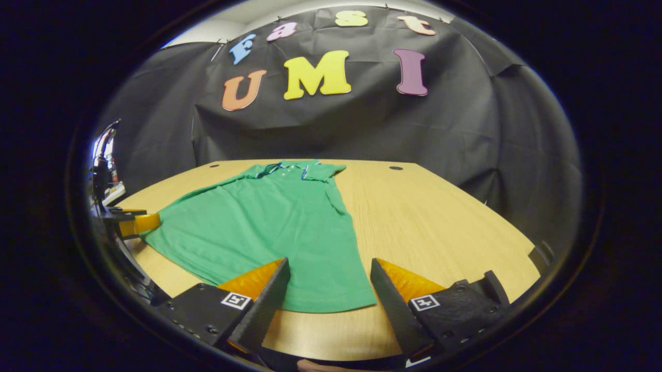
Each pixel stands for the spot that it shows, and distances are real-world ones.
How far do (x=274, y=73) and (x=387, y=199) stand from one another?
37.07 inches

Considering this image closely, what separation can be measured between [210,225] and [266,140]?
70.3 centimetres

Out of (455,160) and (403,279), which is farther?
(455,160)

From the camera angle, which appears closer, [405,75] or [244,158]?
[405,75]

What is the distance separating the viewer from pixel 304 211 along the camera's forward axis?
27.4cm

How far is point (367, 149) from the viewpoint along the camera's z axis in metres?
0.736

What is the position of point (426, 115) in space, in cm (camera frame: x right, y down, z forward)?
(42.2, -38.6, 59.1)

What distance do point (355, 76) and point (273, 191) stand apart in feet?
2.207

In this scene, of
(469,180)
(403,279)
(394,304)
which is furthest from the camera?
(469,180)

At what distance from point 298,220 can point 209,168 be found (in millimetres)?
721

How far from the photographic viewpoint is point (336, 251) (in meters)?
0.181

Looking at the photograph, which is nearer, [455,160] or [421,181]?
[421,181]

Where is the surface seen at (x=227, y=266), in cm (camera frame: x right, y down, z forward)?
(-12.2, 9.9, 14.3)

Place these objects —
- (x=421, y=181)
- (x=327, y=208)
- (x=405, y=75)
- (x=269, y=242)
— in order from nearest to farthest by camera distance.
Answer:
(x=269, y=242) < (x=327, y=208) < (x=421, y=181) < (x=405, y=75)

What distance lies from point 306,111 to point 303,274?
0.771m

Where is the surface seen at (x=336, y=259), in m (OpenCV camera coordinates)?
(0.004, 0.085, 0.168)

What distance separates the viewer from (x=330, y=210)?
0.274 metres

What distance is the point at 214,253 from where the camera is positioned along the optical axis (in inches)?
6.24

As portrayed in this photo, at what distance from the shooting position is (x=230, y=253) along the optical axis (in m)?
0.164

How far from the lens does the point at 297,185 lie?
400 millimetres

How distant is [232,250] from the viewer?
170 mm

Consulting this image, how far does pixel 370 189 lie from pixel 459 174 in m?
0.546

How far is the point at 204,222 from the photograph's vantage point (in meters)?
0.222
